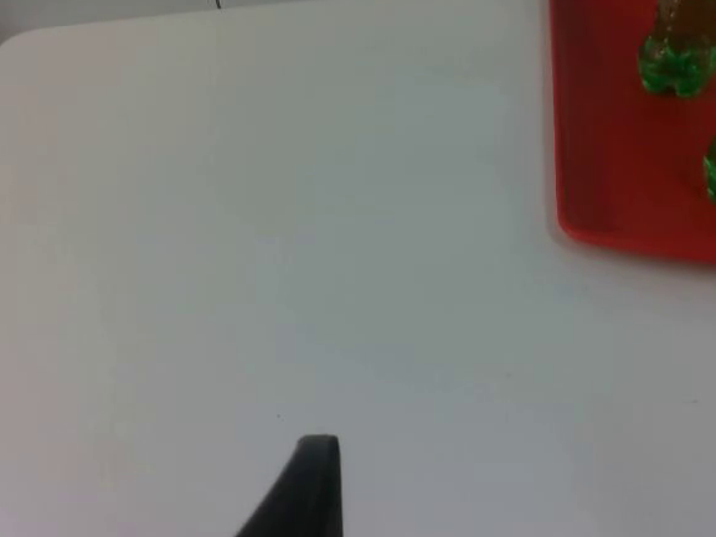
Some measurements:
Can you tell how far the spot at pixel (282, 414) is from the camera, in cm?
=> About 45.0cm
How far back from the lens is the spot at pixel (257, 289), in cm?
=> About 51.3cm
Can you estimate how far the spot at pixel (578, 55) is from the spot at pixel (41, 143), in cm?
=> About 45.4cm
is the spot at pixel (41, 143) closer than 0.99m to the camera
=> Yep
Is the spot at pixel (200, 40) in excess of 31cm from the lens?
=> Yep
